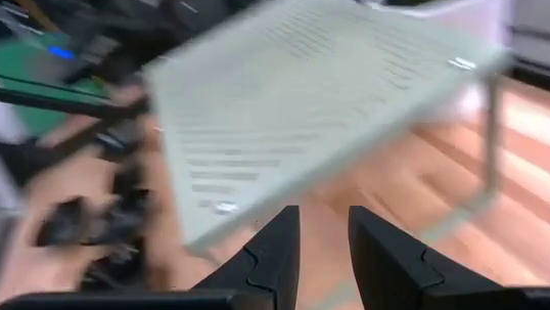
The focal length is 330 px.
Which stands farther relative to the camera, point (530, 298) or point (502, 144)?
point (502, 144)

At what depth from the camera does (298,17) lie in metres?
0.364

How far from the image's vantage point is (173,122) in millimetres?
292

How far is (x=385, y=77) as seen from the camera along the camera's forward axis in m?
0.222

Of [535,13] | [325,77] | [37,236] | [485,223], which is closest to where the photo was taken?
[325,77]

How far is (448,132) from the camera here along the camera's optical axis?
366 millimetres

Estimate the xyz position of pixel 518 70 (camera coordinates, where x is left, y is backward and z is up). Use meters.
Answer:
(-0.286, -0.369, 0.100)

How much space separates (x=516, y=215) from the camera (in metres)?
0.271

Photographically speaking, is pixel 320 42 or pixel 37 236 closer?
pixel 320 42

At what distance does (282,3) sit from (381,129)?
0.943ft

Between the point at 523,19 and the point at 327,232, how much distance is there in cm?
218.3

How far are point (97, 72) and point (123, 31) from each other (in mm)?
78

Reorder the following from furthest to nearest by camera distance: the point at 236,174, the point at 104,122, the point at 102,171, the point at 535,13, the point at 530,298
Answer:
1. the point at 535,13
2. the point at 104,122
3. the point at 102,171
4. the point at 236,174
5. the point at 530,298

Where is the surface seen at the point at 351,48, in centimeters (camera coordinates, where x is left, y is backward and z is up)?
(-6.3, -27.1, 8.8)

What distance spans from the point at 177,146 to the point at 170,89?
0.373 ft

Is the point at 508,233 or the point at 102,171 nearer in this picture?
the point at 508,233

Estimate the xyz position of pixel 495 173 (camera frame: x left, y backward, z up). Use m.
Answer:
(-0.206, -0.294, -0.017)

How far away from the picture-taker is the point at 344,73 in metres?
0.247

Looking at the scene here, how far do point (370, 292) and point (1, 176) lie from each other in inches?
30.81

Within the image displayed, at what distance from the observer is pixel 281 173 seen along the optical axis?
0.631ft

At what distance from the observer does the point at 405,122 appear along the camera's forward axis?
0.638ft

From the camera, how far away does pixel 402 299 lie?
63 mm

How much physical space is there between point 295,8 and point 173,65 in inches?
6.24
